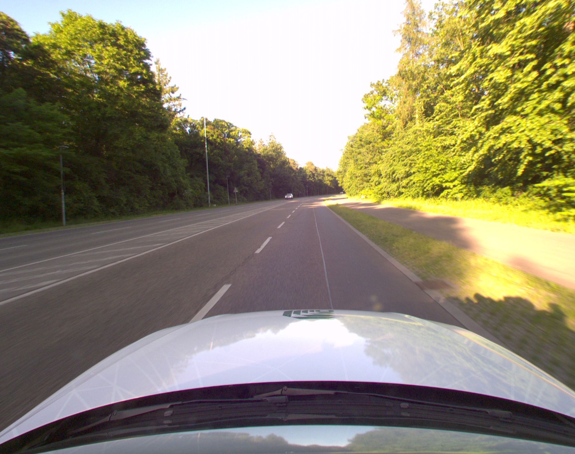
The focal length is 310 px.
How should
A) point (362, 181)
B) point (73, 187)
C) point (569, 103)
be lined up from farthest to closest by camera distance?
point (362, 181) → point (73, 187) → point (569, 103)

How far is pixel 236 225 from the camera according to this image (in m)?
16.5

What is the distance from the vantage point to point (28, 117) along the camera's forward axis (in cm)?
1870

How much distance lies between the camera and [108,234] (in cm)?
1442

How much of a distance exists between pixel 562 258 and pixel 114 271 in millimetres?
9330

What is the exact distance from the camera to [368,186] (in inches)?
1850

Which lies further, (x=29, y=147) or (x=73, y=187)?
(x=73, y=187)

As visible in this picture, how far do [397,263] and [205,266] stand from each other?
4.21 meters

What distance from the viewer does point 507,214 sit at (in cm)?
1247

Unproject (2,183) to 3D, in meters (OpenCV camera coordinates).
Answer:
(-17.60, -2.73, 20.14)

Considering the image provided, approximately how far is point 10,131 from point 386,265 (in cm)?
2005

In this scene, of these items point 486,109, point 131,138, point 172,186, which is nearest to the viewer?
point 486,109

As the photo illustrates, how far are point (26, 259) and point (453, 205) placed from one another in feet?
66.7

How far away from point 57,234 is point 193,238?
798cm

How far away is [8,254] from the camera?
10063 mm

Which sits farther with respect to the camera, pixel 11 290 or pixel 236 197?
pixel 236 197

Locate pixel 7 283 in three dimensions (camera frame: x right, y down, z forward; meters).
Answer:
(-5.34, 1.02, 6.45)

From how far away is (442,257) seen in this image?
22.7 feet

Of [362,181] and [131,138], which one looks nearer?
[131,138]

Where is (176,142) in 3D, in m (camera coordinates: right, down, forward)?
(-17.88, -13.54, 50.19)

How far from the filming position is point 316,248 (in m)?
8.95

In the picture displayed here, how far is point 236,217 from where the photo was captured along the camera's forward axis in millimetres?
22682

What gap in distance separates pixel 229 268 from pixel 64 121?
20860 mm
